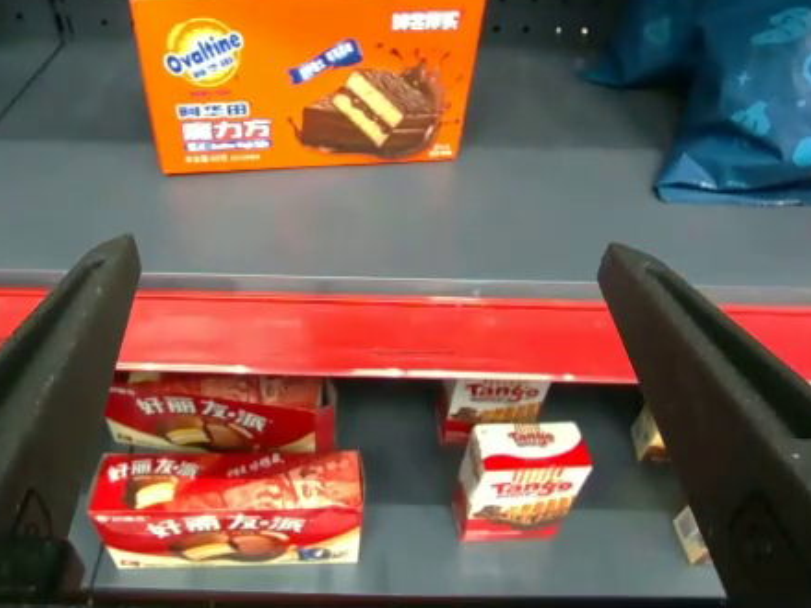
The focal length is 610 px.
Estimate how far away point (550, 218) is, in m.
0.338
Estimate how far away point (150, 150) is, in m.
0.382
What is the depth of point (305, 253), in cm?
31.2
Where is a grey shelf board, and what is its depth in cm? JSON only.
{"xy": [494, 223], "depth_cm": 33.4}
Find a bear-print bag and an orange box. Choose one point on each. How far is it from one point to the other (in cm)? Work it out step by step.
Bear-print bag: pixel (802, 122), depth ≈ 30.5 cm
Orange box: pixel (306, 63), depth ≈ 32.6 cm
Offset in the image plane ≈ 25.5 cm
Depth offset = 32.6 - 30.5 = 2.1 cm
Distance = √(offset in the image plane² + depth offset²) = √(25.5² + 2.1²) = 25.6 cm
